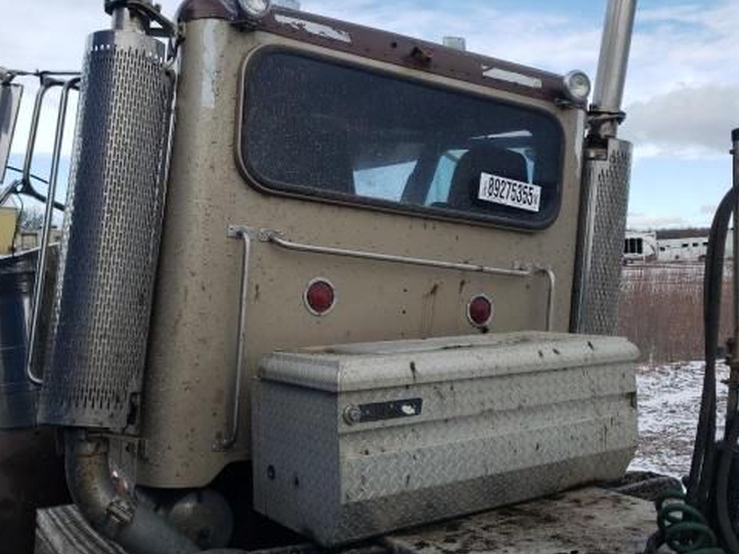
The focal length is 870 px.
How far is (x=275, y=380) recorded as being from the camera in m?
2.55

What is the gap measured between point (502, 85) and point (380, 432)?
1679 mm

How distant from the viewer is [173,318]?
2678 mm

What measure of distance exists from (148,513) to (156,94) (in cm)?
134

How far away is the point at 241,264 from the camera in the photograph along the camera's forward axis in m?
2.78

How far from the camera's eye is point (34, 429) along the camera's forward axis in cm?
383

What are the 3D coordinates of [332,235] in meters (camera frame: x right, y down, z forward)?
(-0.13, -0.14, 2.99)

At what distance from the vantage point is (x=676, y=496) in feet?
6.78

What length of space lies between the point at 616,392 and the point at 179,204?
1533 millimetres

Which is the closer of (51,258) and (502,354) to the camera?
(502,354)

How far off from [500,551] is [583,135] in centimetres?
197

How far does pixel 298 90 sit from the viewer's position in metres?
2.92

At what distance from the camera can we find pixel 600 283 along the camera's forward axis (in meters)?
3.68

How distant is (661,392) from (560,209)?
7.72 m

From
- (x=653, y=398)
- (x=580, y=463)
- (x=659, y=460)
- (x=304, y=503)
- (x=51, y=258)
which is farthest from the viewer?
(x=653, y=398)

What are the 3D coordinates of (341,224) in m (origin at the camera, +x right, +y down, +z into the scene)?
(-0.10, -0.18, 3.01)

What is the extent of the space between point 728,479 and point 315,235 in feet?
4.84

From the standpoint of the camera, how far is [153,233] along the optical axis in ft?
8.72

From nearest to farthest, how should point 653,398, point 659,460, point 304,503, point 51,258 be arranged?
1. point 304,503
2. point 51,258
3. point 659,460
4. point 653,398

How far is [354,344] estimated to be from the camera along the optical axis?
115 inches

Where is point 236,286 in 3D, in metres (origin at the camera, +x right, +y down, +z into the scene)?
(-0.43, 0.03, 2.77)

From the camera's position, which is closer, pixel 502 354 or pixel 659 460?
pixel 502 354
